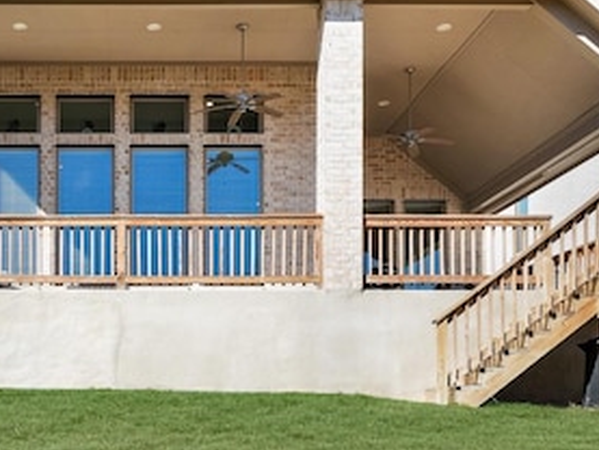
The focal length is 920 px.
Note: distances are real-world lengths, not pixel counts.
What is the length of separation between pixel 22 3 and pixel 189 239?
13.5 feet

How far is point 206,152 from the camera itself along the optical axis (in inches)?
633

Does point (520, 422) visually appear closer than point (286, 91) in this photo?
Yes

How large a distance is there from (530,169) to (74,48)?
871 cm

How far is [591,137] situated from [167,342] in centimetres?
816

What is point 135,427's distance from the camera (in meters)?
9.17

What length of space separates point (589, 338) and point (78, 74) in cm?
921

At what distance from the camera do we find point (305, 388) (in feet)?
40.0

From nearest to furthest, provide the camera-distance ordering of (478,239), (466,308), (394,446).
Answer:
(394,446)
(466,308)
(478,239)

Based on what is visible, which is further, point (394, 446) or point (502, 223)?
point (502, 223)

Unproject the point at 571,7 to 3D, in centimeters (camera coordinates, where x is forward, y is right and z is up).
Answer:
(1367, 370, 297)

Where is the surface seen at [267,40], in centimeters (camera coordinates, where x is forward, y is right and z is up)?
(1503, -55, 294)

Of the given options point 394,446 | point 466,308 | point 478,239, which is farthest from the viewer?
point 478,239

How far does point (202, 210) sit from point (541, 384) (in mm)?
6191

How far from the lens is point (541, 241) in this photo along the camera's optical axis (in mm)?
11878

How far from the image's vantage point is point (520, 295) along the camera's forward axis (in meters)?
12.4

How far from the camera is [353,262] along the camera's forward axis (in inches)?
497

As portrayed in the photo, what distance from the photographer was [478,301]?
12.0m

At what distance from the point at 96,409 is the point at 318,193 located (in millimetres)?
4614

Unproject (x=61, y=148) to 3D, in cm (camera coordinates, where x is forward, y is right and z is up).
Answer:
(1566, -411, 134)

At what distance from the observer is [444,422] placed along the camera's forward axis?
10026mm

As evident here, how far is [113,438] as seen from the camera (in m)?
8.66
